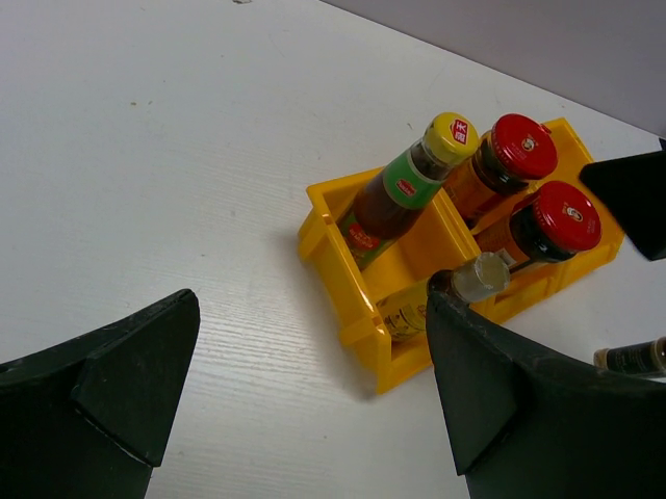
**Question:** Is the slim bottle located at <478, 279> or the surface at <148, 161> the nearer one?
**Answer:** The slim bottle located at <478, 279>

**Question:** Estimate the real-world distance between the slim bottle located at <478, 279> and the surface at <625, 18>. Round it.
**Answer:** 52 cm

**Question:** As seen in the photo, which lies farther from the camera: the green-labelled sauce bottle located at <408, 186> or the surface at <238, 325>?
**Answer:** The surface at <238, 325>

